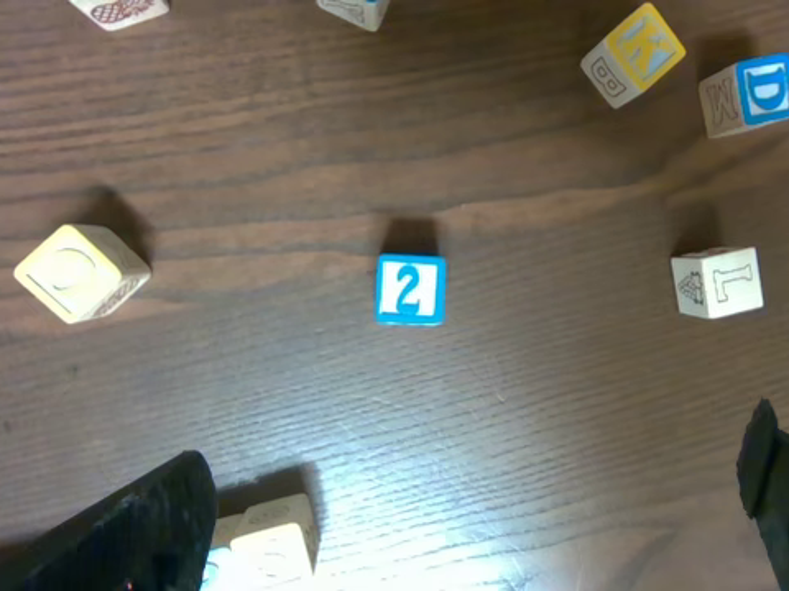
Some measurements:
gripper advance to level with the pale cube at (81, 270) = 123 mm
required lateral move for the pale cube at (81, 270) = left
